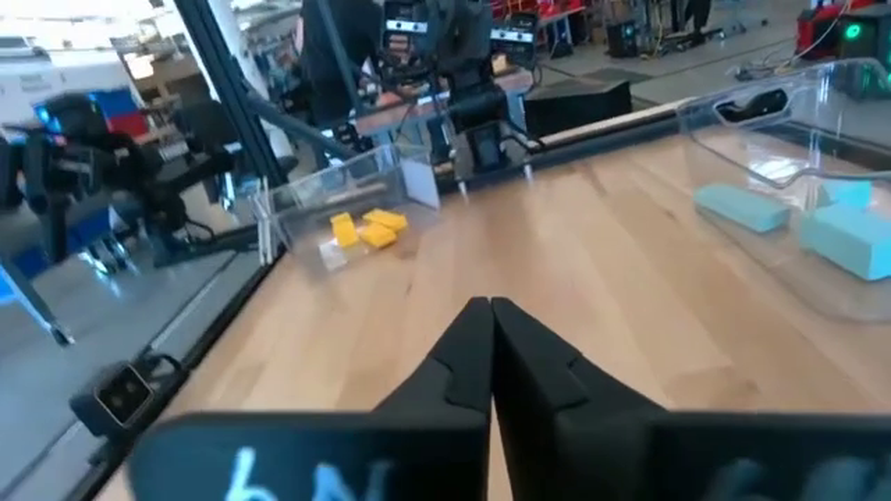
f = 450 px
1. If the mint-green blocks at pixel 753,209 tows the yellow blocks at pixel 366,231 behind it, which way is the pair heading in the image, left or right?
Right
2. If the robot grabbed the mint-green blocks at pixel 753,209 when it meant to grab the yellow blocks at pixel 366,231, did it err to the right or left?
Right
